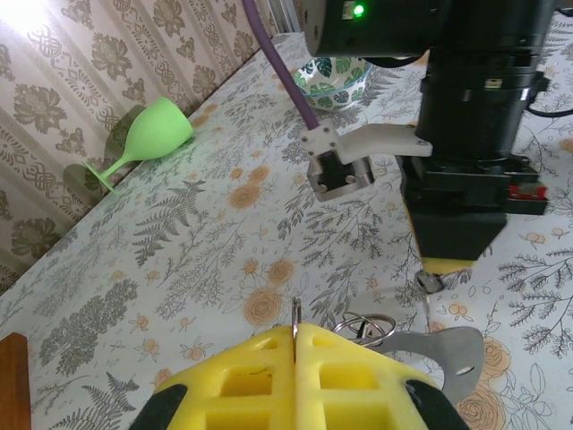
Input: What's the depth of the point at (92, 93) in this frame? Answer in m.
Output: 0.559 m
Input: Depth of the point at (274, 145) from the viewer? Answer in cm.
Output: 53.0 cm
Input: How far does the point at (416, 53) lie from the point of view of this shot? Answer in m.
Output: 0.176 m
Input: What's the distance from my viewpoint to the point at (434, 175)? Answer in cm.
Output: 18.3 cm
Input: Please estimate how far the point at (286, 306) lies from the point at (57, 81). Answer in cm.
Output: 48.3 cm
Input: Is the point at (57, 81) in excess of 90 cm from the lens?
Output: No
